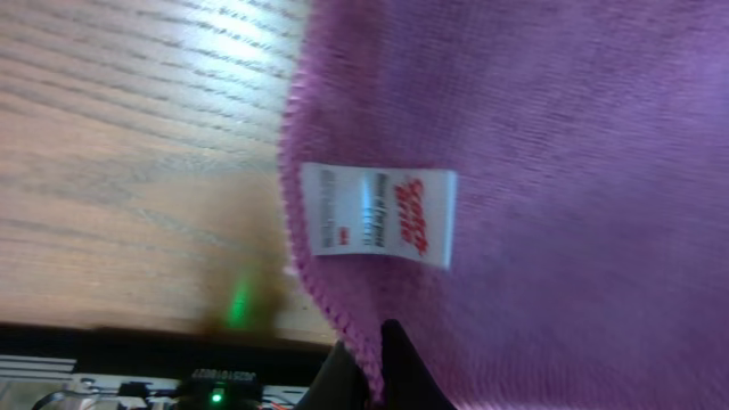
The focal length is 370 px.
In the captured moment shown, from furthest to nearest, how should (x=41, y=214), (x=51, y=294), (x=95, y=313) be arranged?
1. (x=95, y=313)
2. (x=51, y=294)
3. (x=41, y=214)

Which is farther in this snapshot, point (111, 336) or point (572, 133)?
point (111, 336)

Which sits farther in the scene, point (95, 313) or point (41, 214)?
point (95, 313)

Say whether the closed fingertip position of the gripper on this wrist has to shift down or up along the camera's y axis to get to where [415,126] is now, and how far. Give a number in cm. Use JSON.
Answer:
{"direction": "up", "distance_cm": 6.1}

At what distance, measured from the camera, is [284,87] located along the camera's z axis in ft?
0.41

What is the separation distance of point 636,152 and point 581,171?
19 mm

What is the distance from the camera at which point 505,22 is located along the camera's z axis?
0.341 ft

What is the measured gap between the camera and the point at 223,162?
150mm

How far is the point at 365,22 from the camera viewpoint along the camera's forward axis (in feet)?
0.35

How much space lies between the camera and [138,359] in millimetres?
266

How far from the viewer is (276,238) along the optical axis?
19.0cm

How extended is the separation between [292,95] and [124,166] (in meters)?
0.08

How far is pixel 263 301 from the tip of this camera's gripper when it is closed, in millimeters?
163

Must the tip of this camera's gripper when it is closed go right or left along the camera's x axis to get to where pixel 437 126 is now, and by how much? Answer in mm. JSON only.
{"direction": "right", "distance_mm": 25}

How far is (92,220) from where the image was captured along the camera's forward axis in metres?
0.18

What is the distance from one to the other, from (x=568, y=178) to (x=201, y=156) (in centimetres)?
14.2

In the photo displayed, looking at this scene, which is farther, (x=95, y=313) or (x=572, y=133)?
(x=95, y=313)

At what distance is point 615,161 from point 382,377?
4.68 inches

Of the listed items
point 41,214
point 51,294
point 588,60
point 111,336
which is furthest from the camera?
point 111,336

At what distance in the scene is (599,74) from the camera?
0.11 metres

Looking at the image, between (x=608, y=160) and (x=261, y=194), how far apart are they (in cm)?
13.9

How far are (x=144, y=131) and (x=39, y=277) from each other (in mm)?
150

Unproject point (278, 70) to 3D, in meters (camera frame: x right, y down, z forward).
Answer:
(-0.029, -0.044, 0.120)

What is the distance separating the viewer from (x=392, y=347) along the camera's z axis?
0.07 meters

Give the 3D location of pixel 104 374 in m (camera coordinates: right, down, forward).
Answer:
(-0.183, 0.117, 0.254)

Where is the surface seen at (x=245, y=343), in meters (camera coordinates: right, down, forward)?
(-0.097, 0.110, 0.293)

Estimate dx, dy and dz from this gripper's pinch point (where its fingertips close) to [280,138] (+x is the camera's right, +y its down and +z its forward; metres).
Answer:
(-0.031, -0.059, 0.043)
